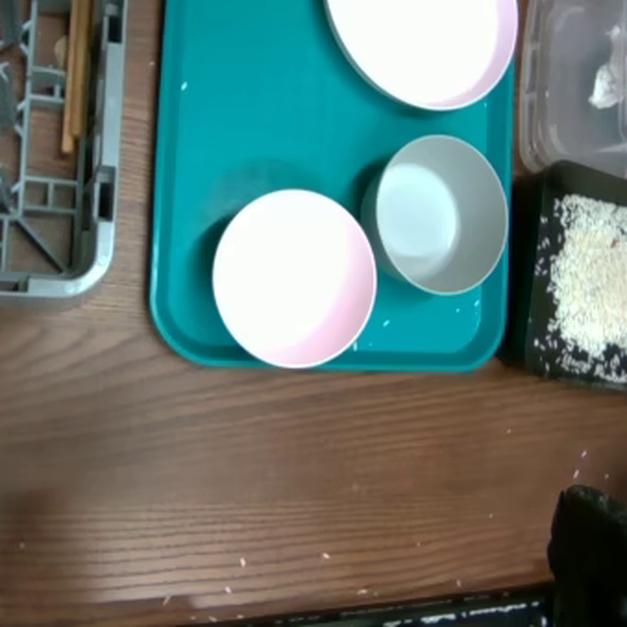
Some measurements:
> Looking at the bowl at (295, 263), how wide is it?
roughly 11.5 cm
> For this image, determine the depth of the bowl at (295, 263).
Looks like 43.2 cm.
